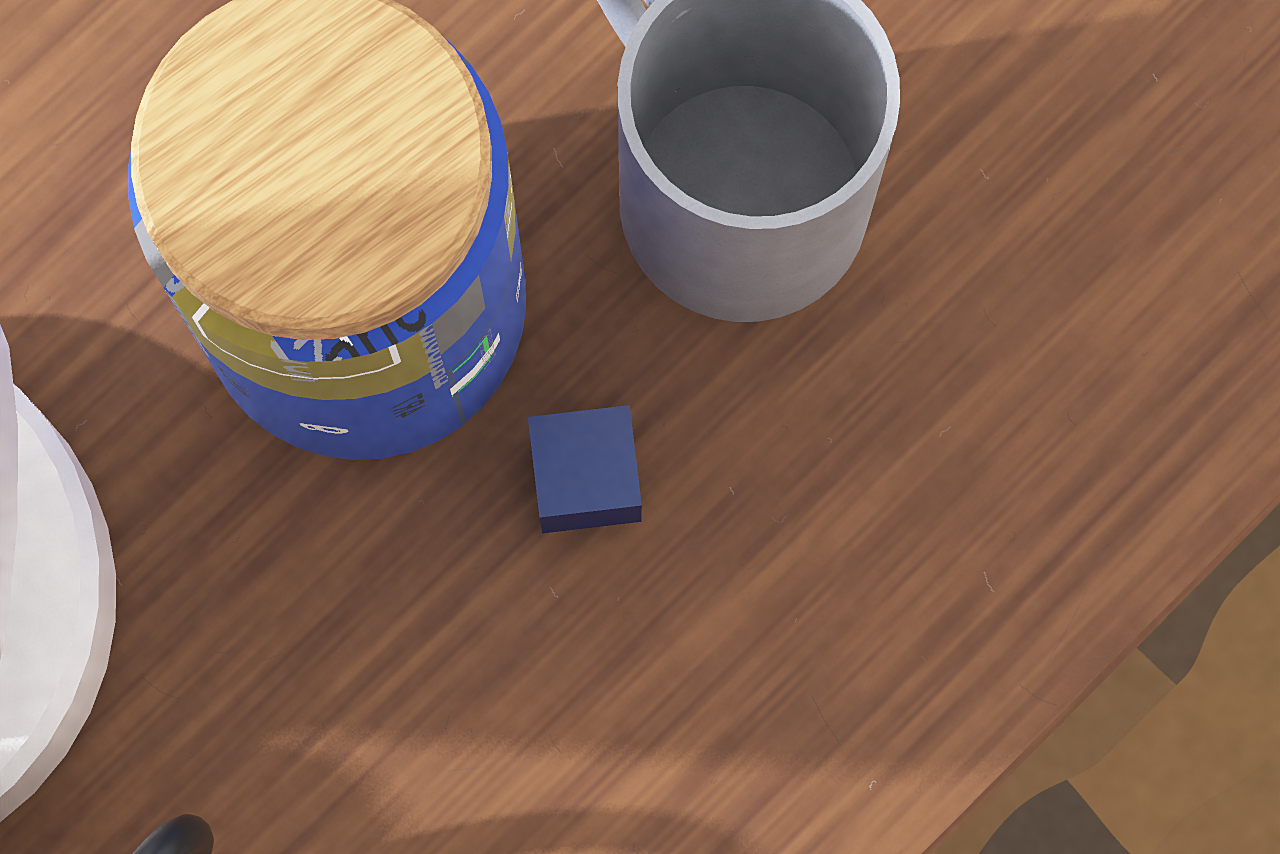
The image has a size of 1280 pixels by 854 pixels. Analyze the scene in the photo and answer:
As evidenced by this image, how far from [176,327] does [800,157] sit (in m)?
0.170

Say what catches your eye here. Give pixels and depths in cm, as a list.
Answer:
- cube (585, 469): 80.8 cm

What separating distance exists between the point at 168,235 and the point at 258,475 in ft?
0.493

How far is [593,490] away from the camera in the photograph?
807 millimetres

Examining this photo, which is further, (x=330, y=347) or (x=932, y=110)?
(x=932, y=110)

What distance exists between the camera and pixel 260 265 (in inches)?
27.26

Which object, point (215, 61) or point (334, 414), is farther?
point (334, 414)

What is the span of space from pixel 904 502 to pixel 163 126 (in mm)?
235

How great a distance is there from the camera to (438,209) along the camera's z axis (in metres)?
0.695

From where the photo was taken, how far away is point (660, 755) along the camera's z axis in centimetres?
82.0

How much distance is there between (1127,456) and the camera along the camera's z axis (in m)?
0.835

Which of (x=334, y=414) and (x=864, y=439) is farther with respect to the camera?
(x=864, y=439)

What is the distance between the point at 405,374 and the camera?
2.433 ft

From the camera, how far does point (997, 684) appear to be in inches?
32.44

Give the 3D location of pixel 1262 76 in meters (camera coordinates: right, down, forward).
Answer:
(0.166, -0.093, 0.855)

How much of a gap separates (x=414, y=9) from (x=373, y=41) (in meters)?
0.158

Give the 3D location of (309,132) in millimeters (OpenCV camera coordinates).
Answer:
(-72, -64, 698)

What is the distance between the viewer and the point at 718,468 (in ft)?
2.737
